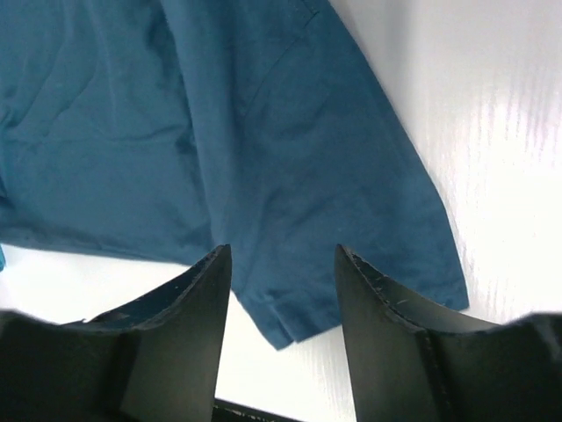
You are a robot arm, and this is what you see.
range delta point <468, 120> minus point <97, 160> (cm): -12.1
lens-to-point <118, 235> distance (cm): 32.7
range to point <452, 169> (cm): 19.7
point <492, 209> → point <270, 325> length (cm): 18.6
